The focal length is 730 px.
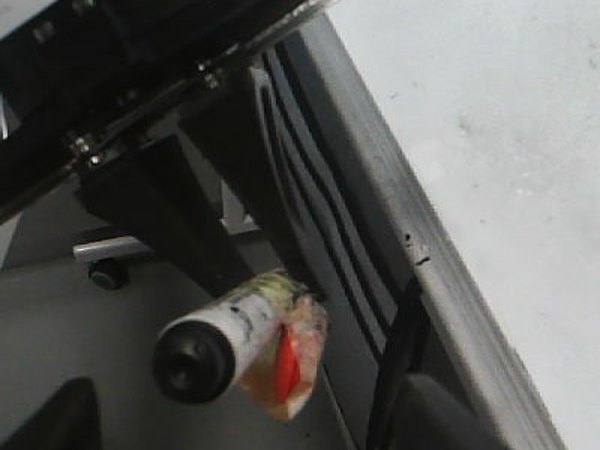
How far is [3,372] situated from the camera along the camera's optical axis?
134.5cm

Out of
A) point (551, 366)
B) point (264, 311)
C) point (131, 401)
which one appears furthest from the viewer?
point (131, 401)

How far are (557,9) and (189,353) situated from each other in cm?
23.7

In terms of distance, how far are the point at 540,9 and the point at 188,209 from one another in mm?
185

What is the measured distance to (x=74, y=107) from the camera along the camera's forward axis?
187mm

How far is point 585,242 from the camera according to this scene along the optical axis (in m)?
0.267

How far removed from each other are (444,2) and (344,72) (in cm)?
5.9

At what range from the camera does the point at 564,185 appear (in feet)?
0.917

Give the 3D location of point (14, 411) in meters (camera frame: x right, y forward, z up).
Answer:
(-0.511, 1.289, -0.334)

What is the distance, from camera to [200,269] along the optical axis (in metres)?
0.211

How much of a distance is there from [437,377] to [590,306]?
3.14 inches

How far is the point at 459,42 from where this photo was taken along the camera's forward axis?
334 millimetres

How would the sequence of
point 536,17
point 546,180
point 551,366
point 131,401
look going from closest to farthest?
1. point 551,366
2. point 546,180
3. point 536,17
4. point 131,401

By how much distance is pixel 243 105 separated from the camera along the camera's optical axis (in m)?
0.196

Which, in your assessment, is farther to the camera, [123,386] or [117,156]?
[123,386]

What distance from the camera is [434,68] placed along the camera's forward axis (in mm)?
339

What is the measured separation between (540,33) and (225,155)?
0.556ft

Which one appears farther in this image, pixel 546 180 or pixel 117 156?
pixel 546 180

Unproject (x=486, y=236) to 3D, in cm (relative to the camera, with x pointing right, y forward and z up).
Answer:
(7.3, 29.5, -0.4)

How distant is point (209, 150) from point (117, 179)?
2.6cm

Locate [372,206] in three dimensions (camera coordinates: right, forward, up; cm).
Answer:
(3.5, 35.5, 0.9)

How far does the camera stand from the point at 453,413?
0.329ft

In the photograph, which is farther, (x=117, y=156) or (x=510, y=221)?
(x=510, y=221)
